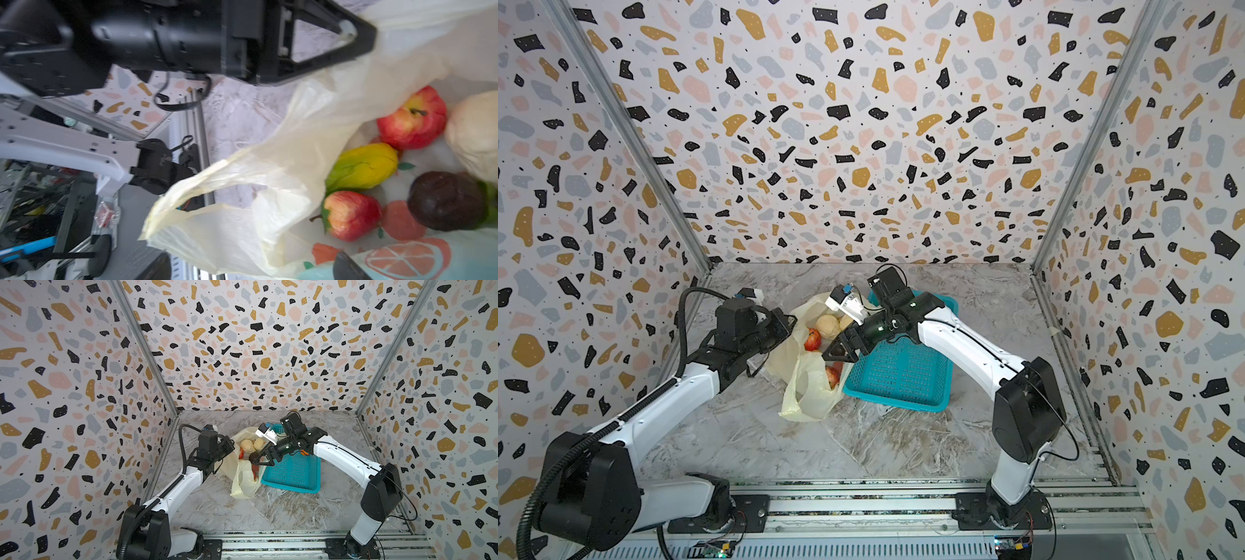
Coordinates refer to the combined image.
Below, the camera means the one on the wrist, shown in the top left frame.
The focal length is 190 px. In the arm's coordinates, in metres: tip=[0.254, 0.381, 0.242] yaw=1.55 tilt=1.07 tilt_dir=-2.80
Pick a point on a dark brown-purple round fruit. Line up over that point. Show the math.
Dark brown-purple round fruit: pixel (446, 200)
Spot straight below the gripper: (319, 261)
Offset right in the image ≈ 0.116 m
Offset up in the image ≈ 0.047 m
Image right, in the arm's axes = (cos(yaw), sin(yaw)) = (cos(1.55), sin(1.55)) = (0.021, 1.000)
Image up, in the arm's axes = (-sin(yaw), cos(yaw)) = (-1.000, 0.021)
Move = offset right × image right + offset up × image up = 0.116 × (0.021, 1.000) + 0.047 × (-1.000, 0.021) = (-0.045, 0.117) m
New position = tip + move = (0.254, 0.381) + (-0.045, 0.117) = (0.209, 0.498) m
Distance to move = √((-0.045)² + 0.117²) = 0.125 m
Lined up before moving (within 0.02 m)? 0.125 ≥ 0.02, so no
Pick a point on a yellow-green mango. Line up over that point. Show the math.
Yellow-green mango: pixel (363, 166)
Spot straight below the gripper: (319, 261)
Offset right in the image ≈ 0.057 m
Offset up in the image ≈ 0.097 m
Image right, in the arm's axes = (cos(yaw), sin(yaw)) = (cos(1.55), sin(1.55)) = (0.021, 1.000)
Image up, in the arm's axes = (-sin(yaw), cos(yaw)) = (-1.000, 0.021)
Move = offset right × image right + offset up × image up = 0.057 × (0.021, 1.000) + 0.097 × (-1.000, 0.021) = (-0.096, 0.059) m
New position = tip + move = (0.254, 0.381) + (-0.096, 0.059) = (0.158, 0.440) m
Distance to move = √((-0.096)² + 0.059²) = 0.113 m
Lined up before moving (within 0.02 m)? 0.113 ≥ 0.02, so no
